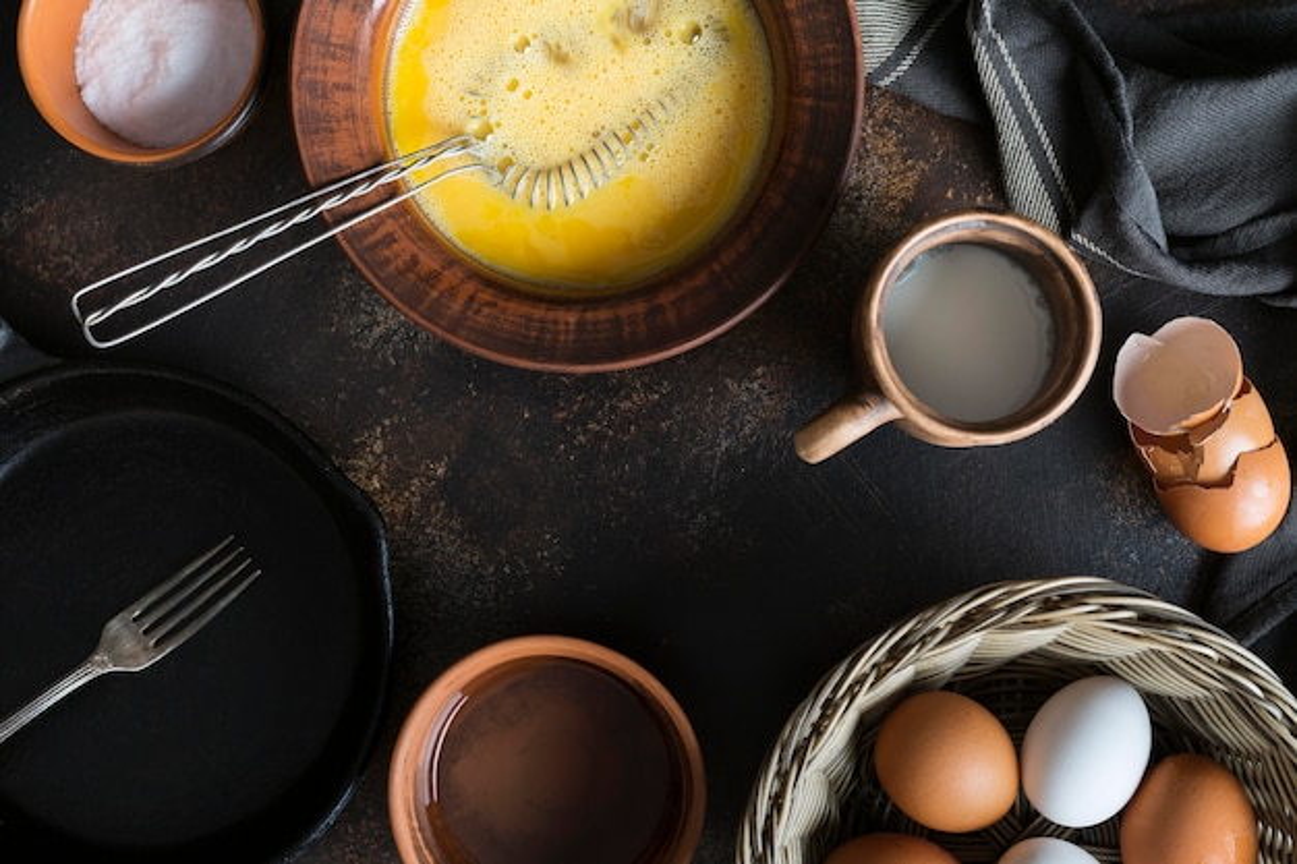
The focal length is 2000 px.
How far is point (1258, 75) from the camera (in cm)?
72.5
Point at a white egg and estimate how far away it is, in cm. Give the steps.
Position in the image: (1086, 751)
Opposite edges: (1053, 821), (1121, 680)
Size in the image = √((1121 - 1053)² + (821 - 680)²) = 157 px
Actual size ≈ 5.5 cm
Depth = focal length × actual size / size in the image = 2000 × 5.5 / 157 = 70.1 cm
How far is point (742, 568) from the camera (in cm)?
75.4
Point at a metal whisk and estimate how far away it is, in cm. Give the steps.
Position in the image: (338, 195)
Opposite edges: (73, 307), (674, 112)
Size in the image = √((674 - 73)² + (307 - 112)²) = 632 px
Actual size ≈ 23.1 cm
Depth = focal length × actual size / size in the image = 2000 × 23.1 / 632 = 73.1 cm
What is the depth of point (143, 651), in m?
0.738
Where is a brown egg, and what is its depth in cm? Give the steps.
Position in the image: (945, 761)
Opposite edges: (887, 713), (1005, 813)
Size in the image = √((1005 - 887)² + (813 - 713)²) = 155 px
Actual size ≈ 5.4 cm
Depth = focal length × actual size / size in the image = 2000 × 5.4 / 155 = 69.7 cm
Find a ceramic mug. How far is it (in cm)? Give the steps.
Position in the image: (966, 336)
Opposite edges: (796, 446), (1082, 264)
Size in the image = √((1082 - 796)² + (446 - 264)²) = 339 px
Actual size ≈ 12.1 cm
Depth = focal length × actual size / size in the image = 2000 × 12.1 / 339 = 71.4 cm
